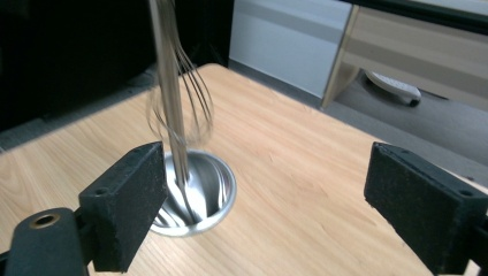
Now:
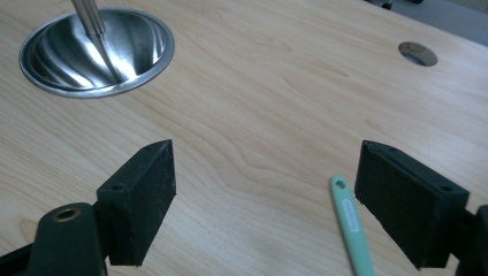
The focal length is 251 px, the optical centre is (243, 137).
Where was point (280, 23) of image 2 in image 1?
[317, 167]
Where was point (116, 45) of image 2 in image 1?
[193, 189]
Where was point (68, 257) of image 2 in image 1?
on the gripper
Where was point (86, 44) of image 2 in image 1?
[173, 188]
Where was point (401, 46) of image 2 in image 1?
hidden
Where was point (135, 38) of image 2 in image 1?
[208, 182]
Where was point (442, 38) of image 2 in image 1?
hidden
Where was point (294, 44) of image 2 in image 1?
[329, 189]
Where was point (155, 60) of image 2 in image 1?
[222, 203]
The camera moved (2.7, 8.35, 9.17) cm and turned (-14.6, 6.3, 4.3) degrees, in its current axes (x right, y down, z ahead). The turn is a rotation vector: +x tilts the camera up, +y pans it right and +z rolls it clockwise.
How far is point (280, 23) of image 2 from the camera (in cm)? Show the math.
Match in image 1: (317, 167)
Lens distortion: small
With the camera's turn undone = (317, 167) rotated by (14.6, -6.3, -4.3) degrees = (288, 98)
Parallax in y = 98 − 23 = 75 px
Pixels from centre = 98 − 137 = -39 px
Depth = (focal length × move down − pixels from centre × move ahead) / parallax = (251 × 8.35 − (-39) × 9.17) / 75 = (2095.85 − (-357.63)) / 75 = 2453.48 / 75 = 32.7 cm
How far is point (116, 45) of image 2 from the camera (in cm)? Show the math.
Match in image 1: (193, 189)
Lens distortion: small
With the camera's turn undone = (193, 189) rotated by (14.6, -6.3, -4.3) degrees = (167, 129)
Parallax in y = 129 − 45 = 84 px
Pixels from centre = 129 − 137 = -8 px
Depth = (focal length × move down − pixels from centre × move ahead) / parallax = (251 × 8.35 − (-8) × 9.17) / 84 = (2095.85 − (-73.36)) / 84 = 2169.21 / 84 = 25.8 cm
